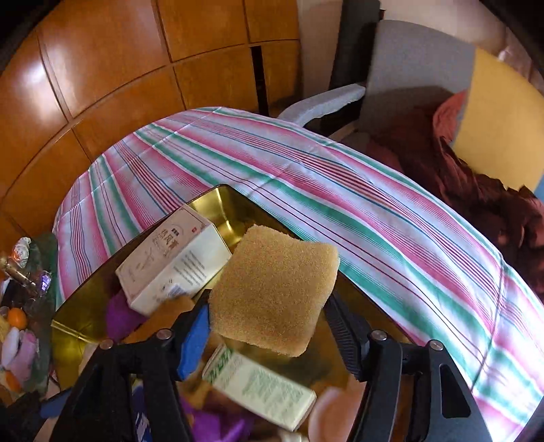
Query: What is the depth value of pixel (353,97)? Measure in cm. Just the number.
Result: 55.0
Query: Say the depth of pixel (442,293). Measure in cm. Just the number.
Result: 15.0
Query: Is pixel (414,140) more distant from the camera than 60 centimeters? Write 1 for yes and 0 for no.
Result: 0
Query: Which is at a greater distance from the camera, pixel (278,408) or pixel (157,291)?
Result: pixel (157,291)
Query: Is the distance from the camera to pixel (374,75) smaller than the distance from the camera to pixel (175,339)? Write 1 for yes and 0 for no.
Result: 0
